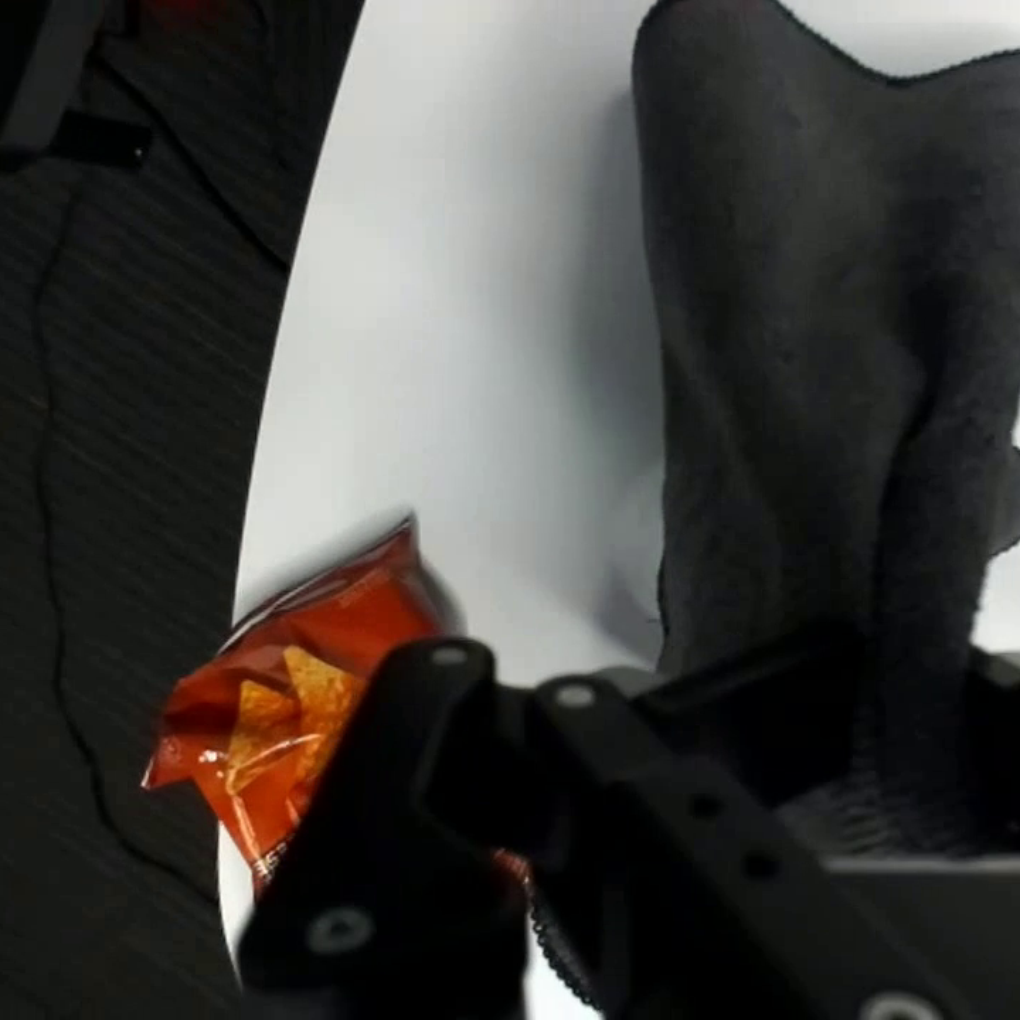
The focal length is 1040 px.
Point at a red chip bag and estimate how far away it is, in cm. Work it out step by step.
Position in the image: (301, 679)
Edge pixels: (207, 803), (408, 520)
Apparent size = √((408 - 207)² + (803 - 520)²) = 347 px
True size ≈ 11.4 cm
Distance from the camera = focal length × true size / apparent size = 1040 × 11.4 / 347 = 34.2 cm
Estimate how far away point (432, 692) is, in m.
0.122
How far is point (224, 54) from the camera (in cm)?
111.7
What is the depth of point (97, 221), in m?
1.188
